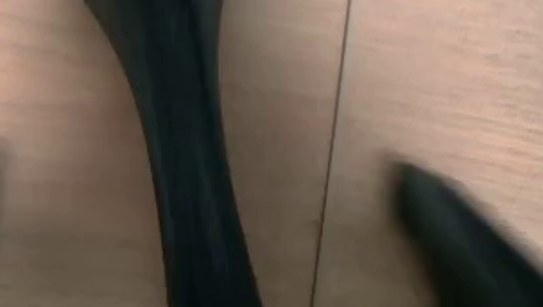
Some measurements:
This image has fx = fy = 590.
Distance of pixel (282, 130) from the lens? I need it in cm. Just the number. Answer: 15
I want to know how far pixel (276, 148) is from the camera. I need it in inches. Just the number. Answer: 6
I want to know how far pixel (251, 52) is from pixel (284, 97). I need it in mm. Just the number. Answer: 15
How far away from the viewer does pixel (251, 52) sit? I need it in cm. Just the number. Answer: 16
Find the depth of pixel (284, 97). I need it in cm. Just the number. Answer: 15
